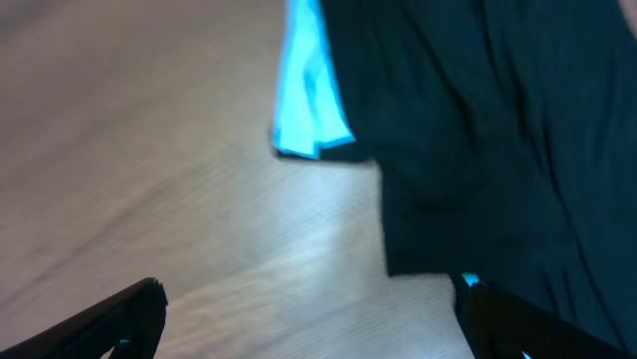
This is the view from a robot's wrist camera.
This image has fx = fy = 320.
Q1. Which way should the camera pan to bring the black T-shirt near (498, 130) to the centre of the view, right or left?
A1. Right

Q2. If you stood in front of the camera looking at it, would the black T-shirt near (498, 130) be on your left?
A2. Yes

